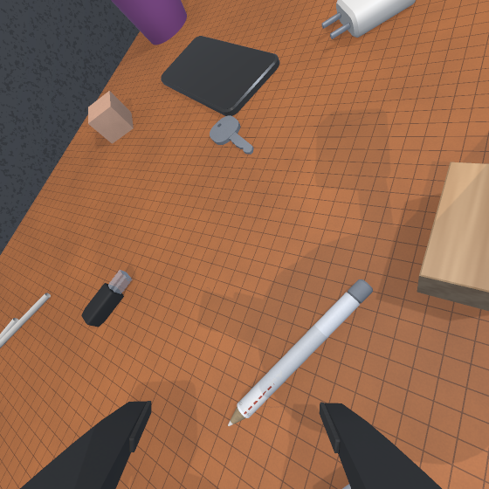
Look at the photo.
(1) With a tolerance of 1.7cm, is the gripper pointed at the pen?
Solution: No
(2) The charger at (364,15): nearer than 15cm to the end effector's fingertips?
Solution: No
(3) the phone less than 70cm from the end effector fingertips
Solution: Yes
